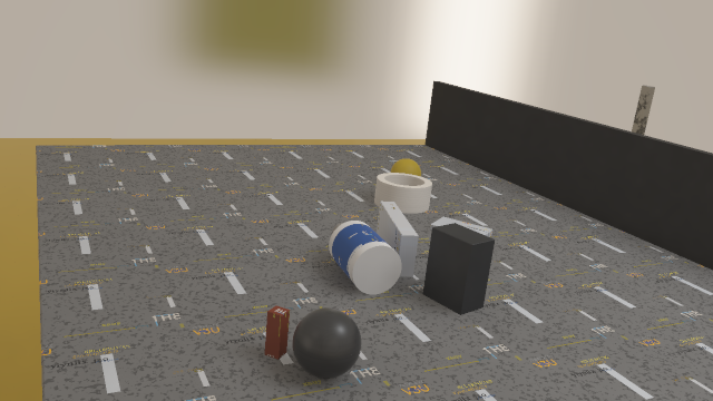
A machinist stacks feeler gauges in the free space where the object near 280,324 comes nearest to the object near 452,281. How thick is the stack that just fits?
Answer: 23cm.
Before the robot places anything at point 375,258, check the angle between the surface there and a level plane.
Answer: 90°.
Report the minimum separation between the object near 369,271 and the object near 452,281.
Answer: 3cm.
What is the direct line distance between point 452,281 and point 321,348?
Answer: 25cm.
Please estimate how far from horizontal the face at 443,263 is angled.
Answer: 90°.
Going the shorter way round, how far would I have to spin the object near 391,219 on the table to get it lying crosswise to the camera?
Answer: 81°.
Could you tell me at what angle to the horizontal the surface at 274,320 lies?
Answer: 89°.
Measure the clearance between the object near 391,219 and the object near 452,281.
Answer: 5cm.
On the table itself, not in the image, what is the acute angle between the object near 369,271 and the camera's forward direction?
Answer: 22°.
